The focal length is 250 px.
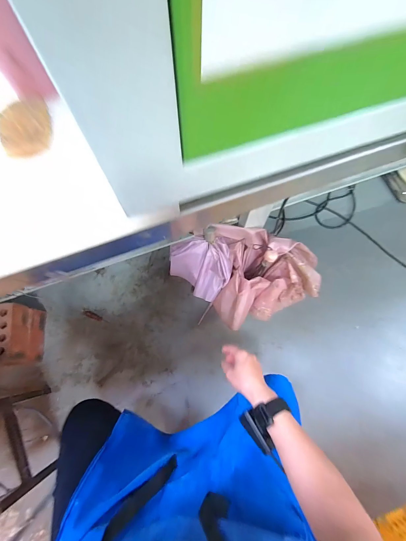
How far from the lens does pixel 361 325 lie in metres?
0.937

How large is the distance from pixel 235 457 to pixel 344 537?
0.251 m

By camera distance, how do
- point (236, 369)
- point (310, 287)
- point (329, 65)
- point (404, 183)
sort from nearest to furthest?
1. point (329, 65)
2. point (236, 369)
3. point (310, 287)
4. point (404, 183)

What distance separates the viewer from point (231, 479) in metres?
0.467

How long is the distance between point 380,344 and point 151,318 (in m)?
0.845

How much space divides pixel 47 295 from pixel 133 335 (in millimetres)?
370

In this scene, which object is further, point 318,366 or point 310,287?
point 318,366

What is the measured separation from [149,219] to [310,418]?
1.026m

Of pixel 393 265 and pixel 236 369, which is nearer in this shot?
pixel 236 369

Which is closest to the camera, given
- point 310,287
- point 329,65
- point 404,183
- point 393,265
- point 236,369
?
point 329,65

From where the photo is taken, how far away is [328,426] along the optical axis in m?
0.901

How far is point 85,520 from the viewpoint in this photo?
410 mm

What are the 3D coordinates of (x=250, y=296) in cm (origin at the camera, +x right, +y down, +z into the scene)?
(15.6, 8.3, 81.1)

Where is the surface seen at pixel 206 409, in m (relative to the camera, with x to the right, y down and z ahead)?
(0.012, 0.492, 0.886)

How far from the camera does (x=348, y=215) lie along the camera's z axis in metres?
1.076

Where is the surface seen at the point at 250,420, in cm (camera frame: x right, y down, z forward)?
(8.2, 25.7, 42.9)

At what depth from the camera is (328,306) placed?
98.4 cm

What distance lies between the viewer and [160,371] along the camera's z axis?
34.27 inches

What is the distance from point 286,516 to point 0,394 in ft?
2.833

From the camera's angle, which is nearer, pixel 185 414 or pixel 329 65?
pixel 329 65

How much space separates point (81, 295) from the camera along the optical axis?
3.276 ft

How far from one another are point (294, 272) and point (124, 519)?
72.4 centimetres

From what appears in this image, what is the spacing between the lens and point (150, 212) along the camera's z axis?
0.203 metres
